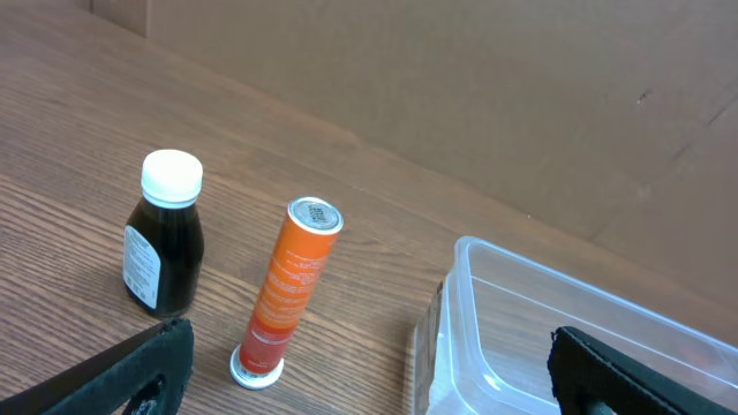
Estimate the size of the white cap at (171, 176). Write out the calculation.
Actual span ~ 3.4 cm
Edges: (171, 150), (171, 208)
Span in the image = 208 - 150 = 58 px
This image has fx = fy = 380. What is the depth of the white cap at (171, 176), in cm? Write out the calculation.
Distance from the camera = focal length * actual span / span in the image = 380 * 3.4 / 58 = 22.3 cm
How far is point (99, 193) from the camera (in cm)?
31.5
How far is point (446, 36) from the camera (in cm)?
51.6
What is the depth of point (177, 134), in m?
0.426
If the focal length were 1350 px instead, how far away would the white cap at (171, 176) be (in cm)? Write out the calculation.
Distance from the camera = focal length * actual span / span in the image = 1350 * 3.4 / 58 = 79.1 cm
